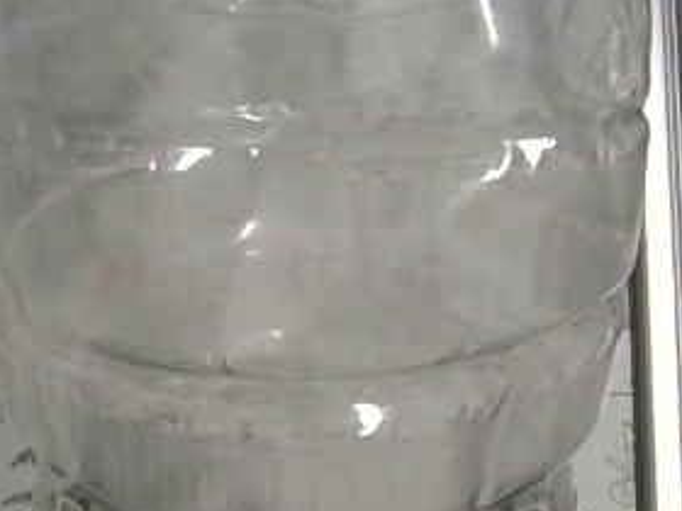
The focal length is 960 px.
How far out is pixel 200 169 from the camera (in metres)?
0.087

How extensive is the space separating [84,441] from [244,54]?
4.0 centimetres

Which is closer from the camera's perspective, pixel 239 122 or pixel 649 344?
pixel 239 122

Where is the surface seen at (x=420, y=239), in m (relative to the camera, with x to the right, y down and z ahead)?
(0.007, -0.001, 0.090)

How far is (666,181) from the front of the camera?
30.8cm

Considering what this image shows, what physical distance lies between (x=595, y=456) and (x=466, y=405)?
0.713 feet

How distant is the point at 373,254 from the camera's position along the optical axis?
0.291 ft

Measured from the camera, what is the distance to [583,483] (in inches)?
11.49

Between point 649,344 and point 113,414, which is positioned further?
point 649,344

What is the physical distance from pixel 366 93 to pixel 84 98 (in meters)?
0.026

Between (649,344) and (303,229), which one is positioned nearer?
(303,229)

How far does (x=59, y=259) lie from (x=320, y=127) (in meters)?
0.027

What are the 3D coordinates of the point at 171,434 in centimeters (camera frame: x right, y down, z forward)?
(-1.6, 1.7, 8.7)

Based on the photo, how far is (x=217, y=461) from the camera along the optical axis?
8.6 centimetres

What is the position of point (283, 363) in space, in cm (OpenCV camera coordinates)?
(-0.5, 1.0, 8.6)

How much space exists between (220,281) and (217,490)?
2.0 cm

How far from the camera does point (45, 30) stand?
0.298 feet

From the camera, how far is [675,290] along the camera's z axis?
0.989 feet

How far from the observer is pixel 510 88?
9.5cm

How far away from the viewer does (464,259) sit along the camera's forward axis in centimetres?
9.2
